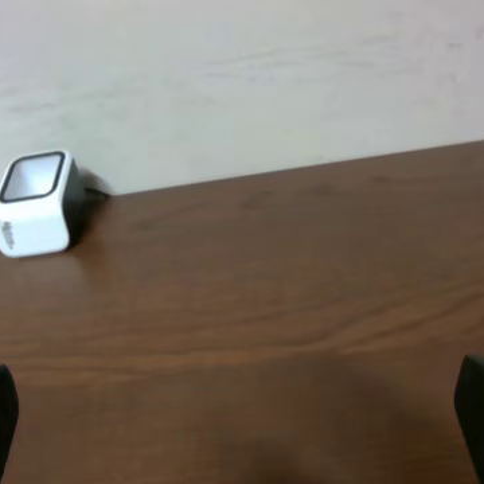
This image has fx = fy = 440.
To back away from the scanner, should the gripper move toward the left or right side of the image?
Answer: Right
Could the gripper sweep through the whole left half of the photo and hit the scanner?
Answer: Yes
